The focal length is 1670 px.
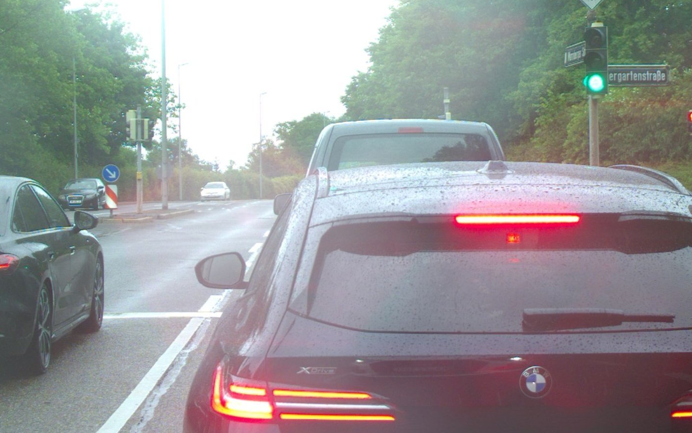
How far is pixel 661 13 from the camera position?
203ft

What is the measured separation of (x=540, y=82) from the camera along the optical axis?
58.5 meters

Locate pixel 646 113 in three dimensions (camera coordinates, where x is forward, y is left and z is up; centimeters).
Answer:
(5052, -913, 311)

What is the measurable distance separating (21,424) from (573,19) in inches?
2076

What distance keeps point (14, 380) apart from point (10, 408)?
1.68ft

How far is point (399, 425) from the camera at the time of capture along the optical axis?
422 cm

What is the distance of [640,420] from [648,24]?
178 feet

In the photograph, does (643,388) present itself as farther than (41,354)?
No

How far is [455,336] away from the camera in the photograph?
419 centimetres

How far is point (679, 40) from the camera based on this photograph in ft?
191

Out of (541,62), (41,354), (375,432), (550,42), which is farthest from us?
(550,42)

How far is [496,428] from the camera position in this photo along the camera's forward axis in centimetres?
420

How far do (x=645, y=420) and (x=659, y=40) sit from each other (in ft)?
177

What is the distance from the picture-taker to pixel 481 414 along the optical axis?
4199 millimetres

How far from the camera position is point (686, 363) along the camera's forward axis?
4213 mm

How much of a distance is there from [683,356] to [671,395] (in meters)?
0.10

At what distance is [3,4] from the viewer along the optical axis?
79.3 metres

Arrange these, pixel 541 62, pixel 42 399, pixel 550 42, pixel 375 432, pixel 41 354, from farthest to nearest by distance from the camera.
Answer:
pixel 550 42, pixel 541 62, pixel 41 354, pixel 42 399, pixel 375 432

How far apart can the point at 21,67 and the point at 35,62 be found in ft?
2.90

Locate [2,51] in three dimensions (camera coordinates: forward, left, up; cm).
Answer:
(7972, 1637, 780)

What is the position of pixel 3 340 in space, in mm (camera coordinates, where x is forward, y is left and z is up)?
(11206, 2288, -821)

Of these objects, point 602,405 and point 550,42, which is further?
point 550,42

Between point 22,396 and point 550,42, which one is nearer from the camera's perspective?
point 22,396
